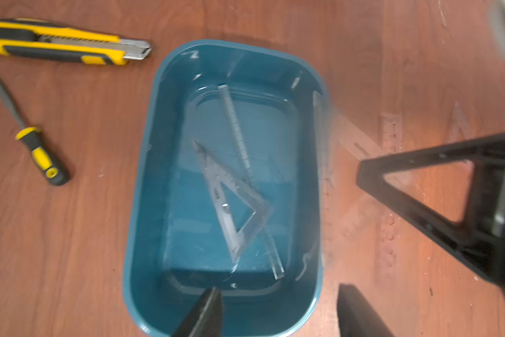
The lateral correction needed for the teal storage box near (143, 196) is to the left.
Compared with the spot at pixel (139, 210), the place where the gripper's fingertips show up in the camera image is lower.
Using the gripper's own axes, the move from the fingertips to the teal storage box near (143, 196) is 12.0 centimetres to the left, 3.7 centimetres down and 10.7 centimetres forward.
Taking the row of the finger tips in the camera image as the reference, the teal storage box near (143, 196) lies above it.
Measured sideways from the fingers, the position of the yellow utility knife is 24.0 centimetres to the left.
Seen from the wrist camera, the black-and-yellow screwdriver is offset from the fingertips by 23.8 centimetres to the left.
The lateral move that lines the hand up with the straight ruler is 5.5 centimetres to the left.
